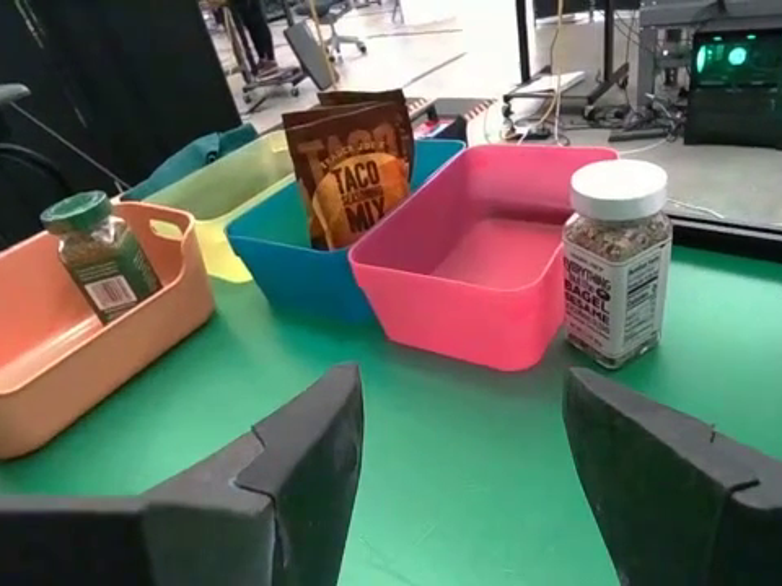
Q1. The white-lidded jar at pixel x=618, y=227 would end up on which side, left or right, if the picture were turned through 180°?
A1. left

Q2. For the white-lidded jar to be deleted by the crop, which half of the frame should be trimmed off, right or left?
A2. right

